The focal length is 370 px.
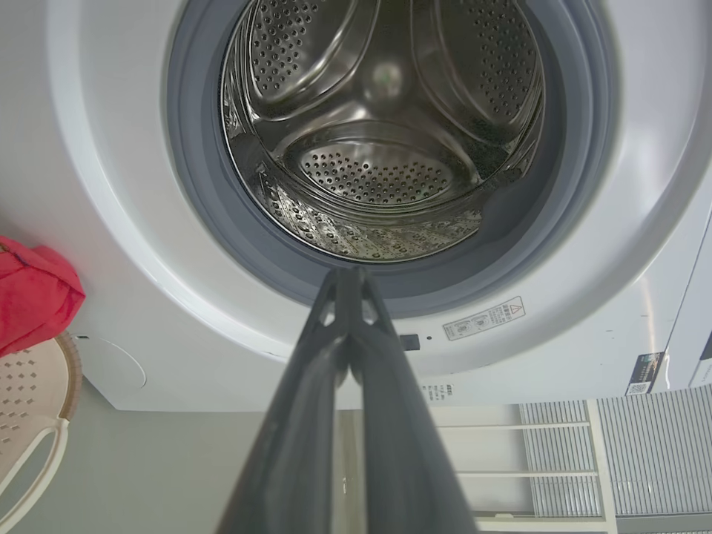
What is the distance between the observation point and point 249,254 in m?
0.365

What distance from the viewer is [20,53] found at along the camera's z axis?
0.254 m

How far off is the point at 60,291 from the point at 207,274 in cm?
14.0

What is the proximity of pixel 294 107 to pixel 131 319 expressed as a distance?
44.2cm

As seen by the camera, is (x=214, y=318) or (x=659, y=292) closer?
(x=659, y=292)

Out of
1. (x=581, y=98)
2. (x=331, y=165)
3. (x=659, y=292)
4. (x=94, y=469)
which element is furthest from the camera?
(x=331, y=165)

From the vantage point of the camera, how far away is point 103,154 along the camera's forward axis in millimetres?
317

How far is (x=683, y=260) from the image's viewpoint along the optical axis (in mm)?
299

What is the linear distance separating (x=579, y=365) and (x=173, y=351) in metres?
0.452

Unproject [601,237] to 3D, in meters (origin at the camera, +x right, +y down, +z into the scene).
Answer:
(0.208, -0.025, 0.310)

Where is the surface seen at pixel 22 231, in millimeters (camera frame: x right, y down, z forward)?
(-337, -36, 358)

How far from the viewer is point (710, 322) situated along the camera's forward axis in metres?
0.337

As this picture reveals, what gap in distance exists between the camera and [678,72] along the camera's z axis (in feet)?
0.766

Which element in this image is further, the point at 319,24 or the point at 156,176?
the point at 319,24

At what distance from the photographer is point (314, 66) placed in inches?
23.75

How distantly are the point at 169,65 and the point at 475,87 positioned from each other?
1.550 feet

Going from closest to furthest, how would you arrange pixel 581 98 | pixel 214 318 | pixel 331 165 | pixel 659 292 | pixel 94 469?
pixel 581 98, pixel 659 292, pixel 214 318, pixel 94 469, pixel 331 165

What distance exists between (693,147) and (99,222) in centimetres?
49.0

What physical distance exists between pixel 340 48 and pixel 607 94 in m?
0.451

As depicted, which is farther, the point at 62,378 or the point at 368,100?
the point at 368,100

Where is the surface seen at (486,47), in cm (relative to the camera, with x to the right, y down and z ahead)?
(19.5, -33.1, 53.9)

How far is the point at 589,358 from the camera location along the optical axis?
0.369 metres

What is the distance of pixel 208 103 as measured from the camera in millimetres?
309
